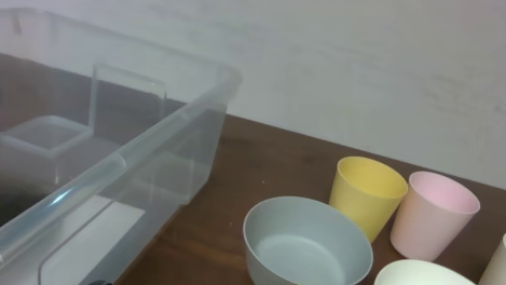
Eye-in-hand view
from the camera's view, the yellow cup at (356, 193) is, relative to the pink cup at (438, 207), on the left.
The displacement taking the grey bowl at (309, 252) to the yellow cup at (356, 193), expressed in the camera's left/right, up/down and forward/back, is 4 centimeters to the right, 6 centimeters up and 2 centimeters back.
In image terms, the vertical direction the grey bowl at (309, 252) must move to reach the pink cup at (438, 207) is up.
